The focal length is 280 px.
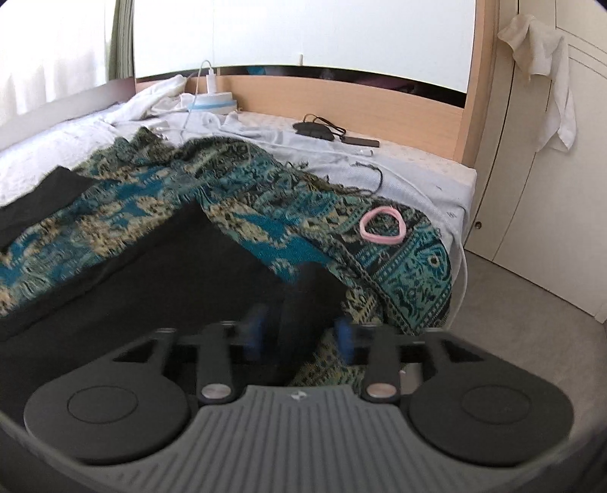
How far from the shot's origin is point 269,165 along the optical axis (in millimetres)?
349

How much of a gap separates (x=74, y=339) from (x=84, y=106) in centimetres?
160.7

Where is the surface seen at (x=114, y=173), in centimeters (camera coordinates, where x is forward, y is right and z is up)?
(35.2, -28.2, 10.1)

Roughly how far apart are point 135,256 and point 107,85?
156.1cm

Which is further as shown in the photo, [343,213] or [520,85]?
[520,85]

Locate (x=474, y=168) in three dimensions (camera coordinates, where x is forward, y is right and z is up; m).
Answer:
(0.881, 0.638, 0.267)

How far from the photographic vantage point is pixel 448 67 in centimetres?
39.3

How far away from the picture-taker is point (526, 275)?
2.920ft

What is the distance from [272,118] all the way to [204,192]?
0.452 metres

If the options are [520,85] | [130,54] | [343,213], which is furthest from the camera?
[130,54]

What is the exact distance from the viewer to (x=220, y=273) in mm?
201

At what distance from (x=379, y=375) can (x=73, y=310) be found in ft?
0.723

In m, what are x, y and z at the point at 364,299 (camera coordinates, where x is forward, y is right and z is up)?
(0.205, 0.047, -0.043)

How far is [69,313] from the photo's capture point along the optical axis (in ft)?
0.521

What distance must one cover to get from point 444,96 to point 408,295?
1.394 feet

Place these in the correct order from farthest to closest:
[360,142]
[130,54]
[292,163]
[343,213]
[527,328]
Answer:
[130,54] > [527,328] > [360,142] > [292,163] > [343,213]

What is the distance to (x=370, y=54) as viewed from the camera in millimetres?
471

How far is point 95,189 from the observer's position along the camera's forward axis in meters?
0.322

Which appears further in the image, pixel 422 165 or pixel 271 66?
pixel 271 66

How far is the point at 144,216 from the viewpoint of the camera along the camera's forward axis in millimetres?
266

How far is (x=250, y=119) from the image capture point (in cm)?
63.6

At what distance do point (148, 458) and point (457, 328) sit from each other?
0.906 metres
